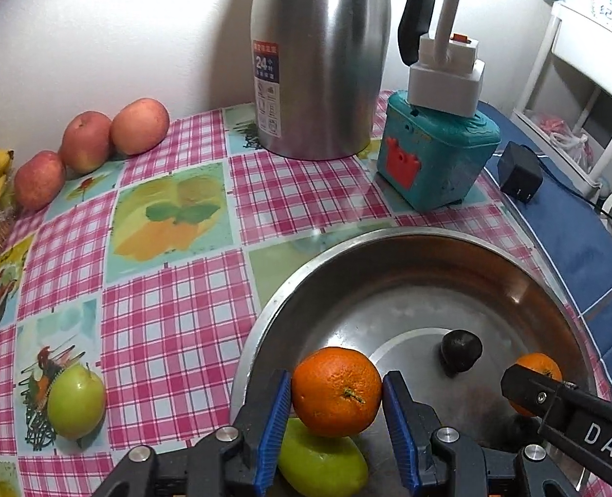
Query: How far into the scene is the point at column 252, row 173, counting from the camera, in metres? No need to be exact.
Result: 0.28
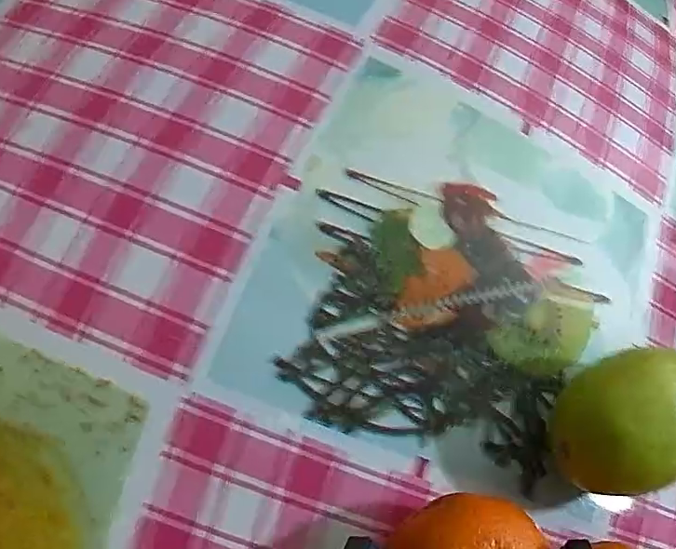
Query: How far into the scene is the point at column 533, row 38, counting from the camera, in metres? No need to be exact.
Result: 0.21
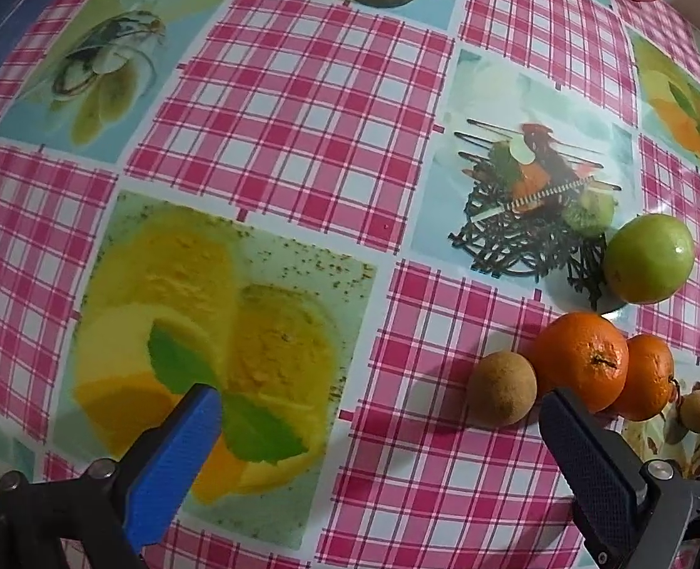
Query: How far into the scene is the point at column 124, row 317, counting from the camera, in metres? No need to be exact.
Result: 0.13
